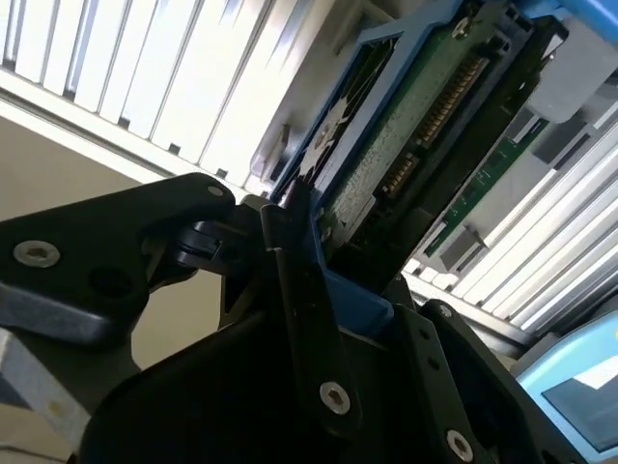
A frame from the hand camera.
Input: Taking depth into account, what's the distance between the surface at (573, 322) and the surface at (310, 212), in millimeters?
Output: Approx. 388mm
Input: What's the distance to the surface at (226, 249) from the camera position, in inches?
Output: Approx. 4.0in
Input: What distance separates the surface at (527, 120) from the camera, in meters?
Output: Approx. 0.264m
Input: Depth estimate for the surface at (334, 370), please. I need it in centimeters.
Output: Approx. 6.7cm
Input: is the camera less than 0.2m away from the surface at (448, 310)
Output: Yes
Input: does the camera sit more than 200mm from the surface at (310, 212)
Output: No
